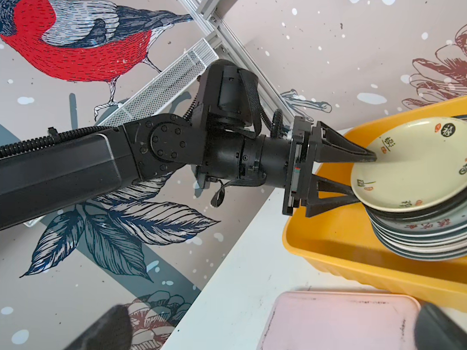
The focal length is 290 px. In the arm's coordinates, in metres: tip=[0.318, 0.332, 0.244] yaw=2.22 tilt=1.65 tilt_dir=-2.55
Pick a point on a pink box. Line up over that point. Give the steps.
Pink box: at (336, 342)
Where the gripper would land: below the image
Offset right in the image ≈ -0.066 m
Offset up in the image ≈ 0.141 m
Image right, in the arm's axes = (cos(yaw), sin(yaw)) = (cos(2.22), sin(2.22)) = (-0.605, 0.797)
Image up, in the arm's axes = (-sin(yaw), cos(yaw)) = (-0.797, -0.605)
Move = offset right · image right + offset up · image up = -0.066 · (-0.605, 0.797) + 0.141 · (-0.797, -0.605) = (-0.072, -0.138) m
Goal = tip + move = (0.318, 0.332) + (-0.072, -0.138) = (0.246, 0.194) m
Distance to move = √((-0.072)² + (-0.138)²) = 0.156 m
Lined up before moving (within 0.02 m)? 0.156 ≥ 0.02, so no
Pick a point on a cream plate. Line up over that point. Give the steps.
Cream plate: at (430, 152)
Where the gripper would land: below the image
Offset right in the image ≈ 0.127 m
Offset up in the image ≈ 0.260 m
Image right, in the arm's axes = (cos(yaw), sin(yaw)) = (cos(2.22), sin(2.22)) = (-0.605, 0.797)
Image up, in the arm's axes = (-sin(yaw), cos(yaw)) = (-0.797, -0.605)
Move = offset right · image right + offset up · image up = 0.127 · (-0.605, 0.797) + 0.260 · (-0.797, -0.605) = (-0.284, -0.056) m
Goal = tip + move = (0.318, 0.332) + (-0.284, -0.056) = (0.034, 0.276) m
Distance to move = √((-0.284)² + (-0.056)²) = 0.289 m
Lined up before moving (within 0.02 m)? 0.289 ≥ 0.02, so no
